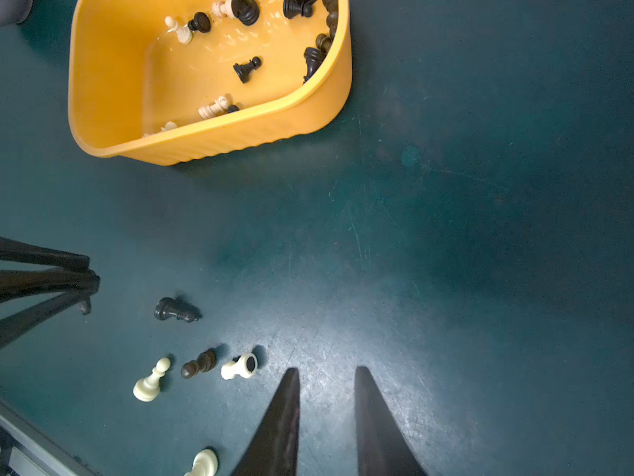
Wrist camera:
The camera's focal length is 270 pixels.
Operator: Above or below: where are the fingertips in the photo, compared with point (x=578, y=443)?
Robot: above
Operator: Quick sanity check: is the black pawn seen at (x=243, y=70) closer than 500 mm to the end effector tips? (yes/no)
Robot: yes
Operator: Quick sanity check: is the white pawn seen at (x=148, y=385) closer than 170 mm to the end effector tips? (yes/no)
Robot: no
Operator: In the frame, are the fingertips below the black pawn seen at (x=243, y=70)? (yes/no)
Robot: yes
